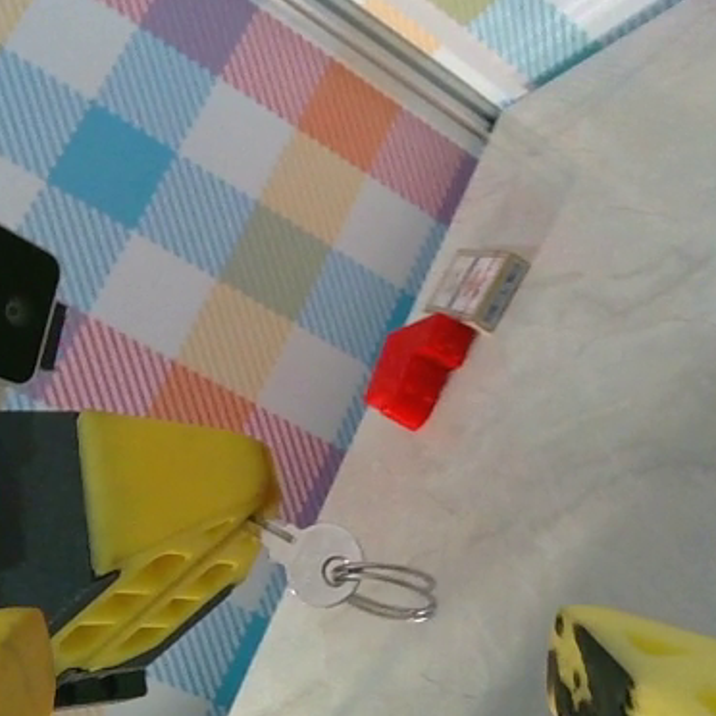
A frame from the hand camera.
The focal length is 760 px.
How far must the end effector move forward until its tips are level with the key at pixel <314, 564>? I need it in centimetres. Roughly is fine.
5
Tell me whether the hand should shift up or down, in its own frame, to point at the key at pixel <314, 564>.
down
